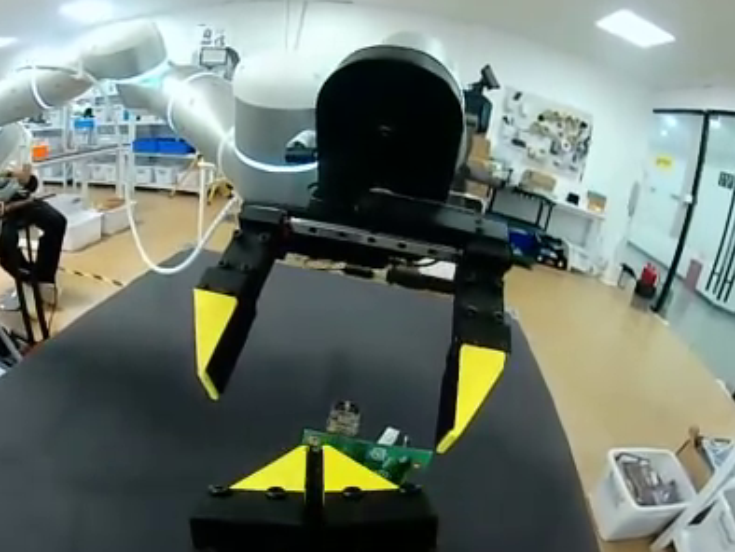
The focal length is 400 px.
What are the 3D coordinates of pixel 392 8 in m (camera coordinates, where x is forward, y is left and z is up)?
(3.514, -0.339, 2.872)

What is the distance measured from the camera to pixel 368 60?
149 millimetres

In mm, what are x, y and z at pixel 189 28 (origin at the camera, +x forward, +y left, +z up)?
(3712, 2026, 3043)

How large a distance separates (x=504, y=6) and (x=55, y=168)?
584.8 cm

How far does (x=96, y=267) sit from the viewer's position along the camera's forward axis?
220.1 cm

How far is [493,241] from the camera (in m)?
0.18

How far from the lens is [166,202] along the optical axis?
3.79m

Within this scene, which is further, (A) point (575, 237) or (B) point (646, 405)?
(A) point (575, 237)

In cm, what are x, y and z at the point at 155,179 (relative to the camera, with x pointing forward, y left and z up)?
(406.1, 244.1, 117.8)

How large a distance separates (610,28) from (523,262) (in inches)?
100.68

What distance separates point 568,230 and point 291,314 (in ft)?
14.01

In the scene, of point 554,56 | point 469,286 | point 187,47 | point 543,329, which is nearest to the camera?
point 469,286

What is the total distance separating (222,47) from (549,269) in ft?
13.59

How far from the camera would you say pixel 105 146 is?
2.92 metres

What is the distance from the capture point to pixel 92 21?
3.44 m

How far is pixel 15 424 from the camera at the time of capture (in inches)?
10.10

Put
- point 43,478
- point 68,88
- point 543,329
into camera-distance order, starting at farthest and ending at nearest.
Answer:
point 543,329, point 68,88, point 43,478

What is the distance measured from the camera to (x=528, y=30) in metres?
3.34

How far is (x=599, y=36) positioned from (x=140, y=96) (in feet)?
13.68

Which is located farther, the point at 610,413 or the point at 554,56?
the point at 554,56

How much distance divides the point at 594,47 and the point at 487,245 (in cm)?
453.4

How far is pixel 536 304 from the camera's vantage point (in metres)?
2.81

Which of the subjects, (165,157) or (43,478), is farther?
(165,157)
